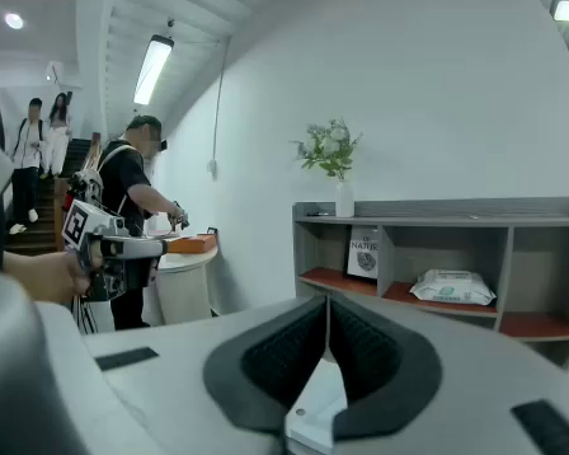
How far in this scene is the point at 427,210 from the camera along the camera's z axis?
45.2 cm

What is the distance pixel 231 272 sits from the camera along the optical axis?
1382 millimetres

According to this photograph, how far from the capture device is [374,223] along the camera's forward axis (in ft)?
1.53

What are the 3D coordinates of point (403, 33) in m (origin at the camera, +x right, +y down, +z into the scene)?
(0.398, -0.697, 0.390)

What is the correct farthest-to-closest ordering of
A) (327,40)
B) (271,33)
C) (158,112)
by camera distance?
(158,112)
(271,33)
(327,40)

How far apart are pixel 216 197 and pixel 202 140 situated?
65.1 cm

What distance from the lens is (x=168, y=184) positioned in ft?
9.01

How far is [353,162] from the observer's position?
621 mm

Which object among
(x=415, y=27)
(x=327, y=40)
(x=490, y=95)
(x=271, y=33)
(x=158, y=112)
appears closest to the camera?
(x=490, y=95)

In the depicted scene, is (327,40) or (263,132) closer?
(327,40)

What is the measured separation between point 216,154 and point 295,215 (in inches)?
42.78

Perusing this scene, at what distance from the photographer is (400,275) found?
0.55 m

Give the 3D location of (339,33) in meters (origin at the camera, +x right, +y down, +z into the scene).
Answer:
(0.205, -0.860, 0.572)

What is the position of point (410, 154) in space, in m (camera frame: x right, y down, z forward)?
(0.382, -0.218, 0.473)

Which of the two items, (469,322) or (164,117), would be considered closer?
(469,322)

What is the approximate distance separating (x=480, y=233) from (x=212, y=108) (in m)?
1.97

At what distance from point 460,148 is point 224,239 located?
143.2 centimetres

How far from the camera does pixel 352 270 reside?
2.070 feet

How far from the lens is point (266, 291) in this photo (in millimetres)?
1100

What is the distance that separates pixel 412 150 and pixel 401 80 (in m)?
0.26

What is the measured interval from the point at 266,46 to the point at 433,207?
1.37 metres

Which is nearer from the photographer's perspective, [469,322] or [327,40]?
[469,322]

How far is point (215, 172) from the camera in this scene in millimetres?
1455
